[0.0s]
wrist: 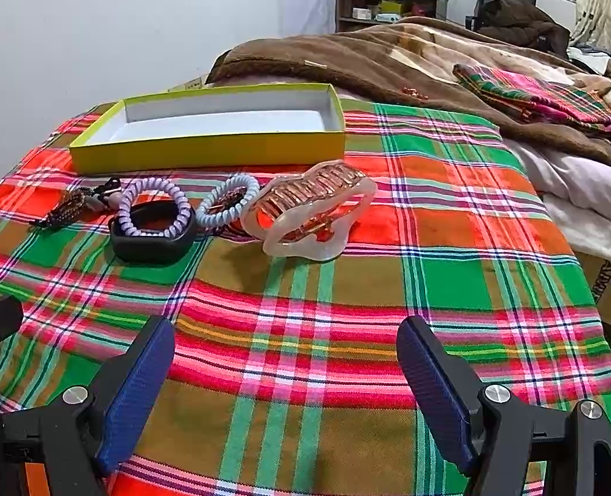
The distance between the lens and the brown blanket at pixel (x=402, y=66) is 0.664 m.
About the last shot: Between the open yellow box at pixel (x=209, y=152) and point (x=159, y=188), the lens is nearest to point (x=159, y=188).
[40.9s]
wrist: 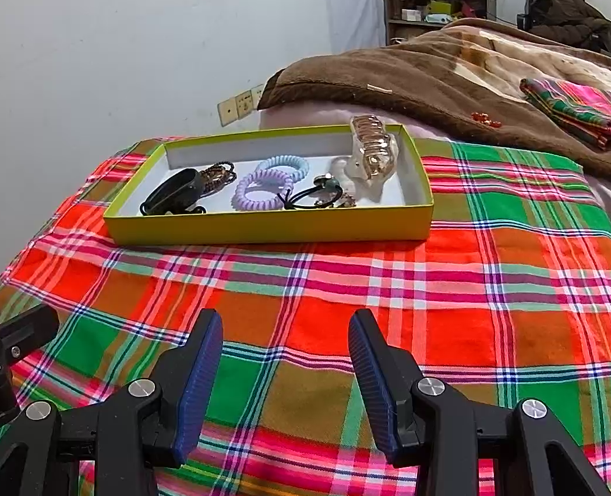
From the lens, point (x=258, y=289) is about 0.248 m away.
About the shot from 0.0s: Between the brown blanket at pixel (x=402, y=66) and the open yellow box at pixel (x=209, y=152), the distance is 0.547 m.
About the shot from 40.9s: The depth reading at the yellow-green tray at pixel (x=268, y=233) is 0.272 m.
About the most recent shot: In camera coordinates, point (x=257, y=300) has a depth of 0.240 m.
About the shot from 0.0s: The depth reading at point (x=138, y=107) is 0.410 m.
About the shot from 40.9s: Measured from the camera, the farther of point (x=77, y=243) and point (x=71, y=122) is point (x=71, y=122).
